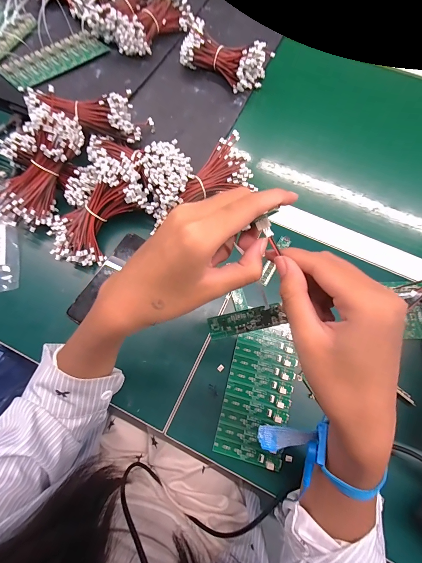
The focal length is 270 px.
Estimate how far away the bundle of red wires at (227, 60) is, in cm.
51.9
